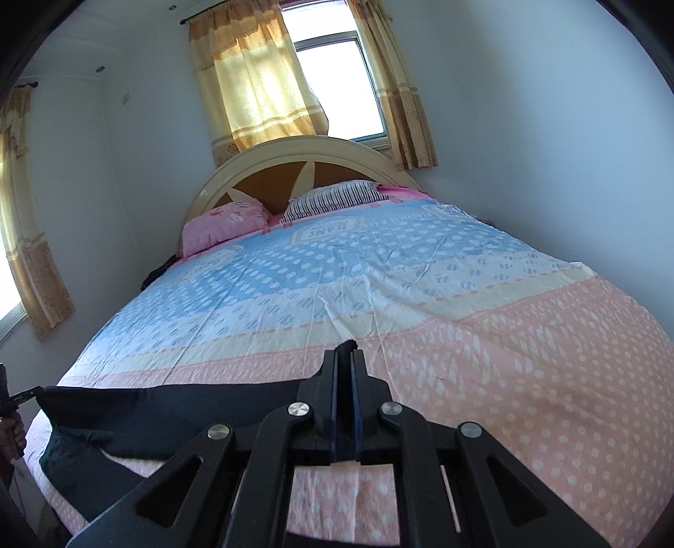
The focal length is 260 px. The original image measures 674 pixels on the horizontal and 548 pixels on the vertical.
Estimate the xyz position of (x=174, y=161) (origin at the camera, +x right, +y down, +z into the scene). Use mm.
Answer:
(-1350, -1053, 1601)

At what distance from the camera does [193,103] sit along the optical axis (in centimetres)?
139.6

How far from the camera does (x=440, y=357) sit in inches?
11.96

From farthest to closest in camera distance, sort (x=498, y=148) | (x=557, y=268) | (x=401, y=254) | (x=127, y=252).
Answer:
(x=127, y=252) > (x=498, y=148) > (x=401, y=254) > (x=557, y=268)

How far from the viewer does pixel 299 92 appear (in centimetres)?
142.5

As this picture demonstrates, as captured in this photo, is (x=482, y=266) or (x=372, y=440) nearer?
(x=372, y=440)

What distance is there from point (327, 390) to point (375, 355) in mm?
272

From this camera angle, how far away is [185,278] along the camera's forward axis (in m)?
1.047

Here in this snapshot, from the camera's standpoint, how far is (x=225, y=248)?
127.2 cm

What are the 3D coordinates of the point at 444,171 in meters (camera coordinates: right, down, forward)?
(0.779, -0.886, 1.681)

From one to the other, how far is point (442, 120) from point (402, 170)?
53.5 cm

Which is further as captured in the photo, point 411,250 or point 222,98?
point 222,98

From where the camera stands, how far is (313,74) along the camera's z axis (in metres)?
1.439

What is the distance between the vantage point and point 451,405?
233mm

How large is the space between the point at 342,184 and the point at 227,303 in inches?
46.07

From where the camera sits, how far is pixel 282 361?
1.285ft

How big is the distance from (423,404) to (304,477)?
0.144 metres

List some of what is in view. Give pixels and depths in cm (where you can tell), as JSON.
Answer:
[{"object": "pants", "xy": [168, 409]}, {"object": "curtained window", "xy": [332, 84]}, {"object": "rounded headboard", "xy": [294, 168], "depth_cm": 165.2}]
